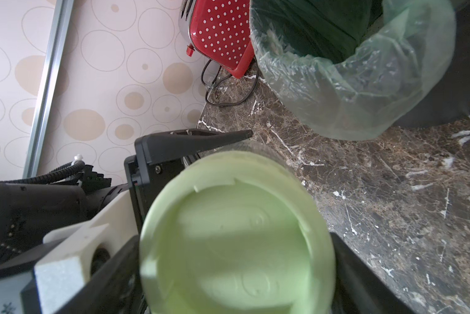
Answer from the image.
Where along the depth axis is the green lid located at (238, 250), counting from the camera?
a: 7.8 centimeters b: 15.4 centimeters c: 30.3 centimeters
a
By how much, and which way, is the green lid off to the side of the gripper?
0.1 centimeters to the right
